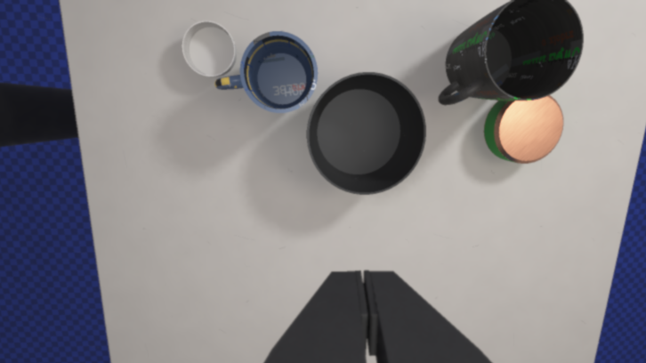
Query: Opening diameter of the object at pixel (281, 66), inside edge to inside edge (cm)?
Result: 7 cm
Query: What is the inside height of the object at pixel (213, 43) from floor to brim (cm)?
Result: 2 cm
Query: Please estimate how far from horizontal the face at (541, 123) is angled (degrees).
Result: 0°
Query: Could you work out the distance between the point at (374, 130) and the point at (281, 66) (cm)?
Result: 13 cm
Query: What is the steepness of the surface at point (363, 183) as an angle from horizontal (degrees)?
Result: 76°
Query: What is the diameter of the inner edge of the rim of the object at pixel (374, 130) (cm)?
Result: 13 cm
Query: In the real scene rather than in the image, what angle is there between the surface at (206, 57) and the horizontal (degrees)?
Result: 0°
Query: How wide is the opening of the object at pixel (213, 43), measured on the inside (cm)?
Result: 5 cm
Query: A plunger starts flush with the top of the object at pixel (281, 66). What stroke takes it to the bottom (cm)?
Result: 8 cm
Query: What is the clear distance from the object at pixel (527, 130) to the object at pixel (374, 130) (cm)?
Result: 9 cm
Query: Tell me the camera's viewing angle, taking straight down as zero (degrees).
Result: 11°
